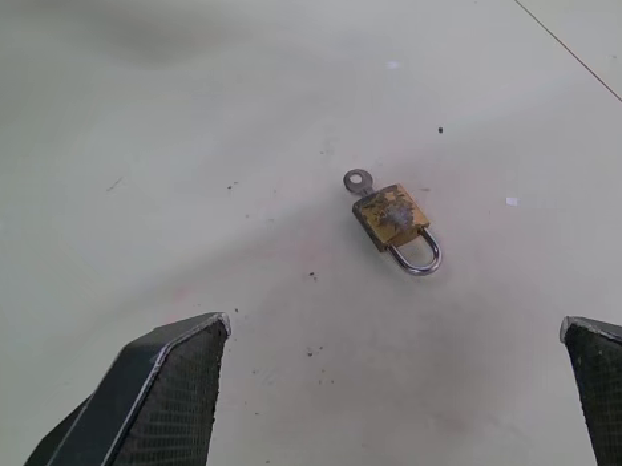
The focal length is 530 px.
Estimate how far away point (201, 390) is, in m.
0.087
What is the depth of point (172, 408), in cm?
7.3
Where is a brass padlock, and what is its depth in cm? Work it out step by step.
Location: (392, 218)
Opposite edges: (369, 237), (415, 204)
Apparent span = sqrt((415 - 369)**2 + (237 - 204)**2) = 57 px
Actual span ~ 2.3 cm
Distance from the camera = focal length * actual span / apparent span = 530 * 2.3 / 57 = 21.4 cm
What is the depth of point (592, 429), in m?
0.092
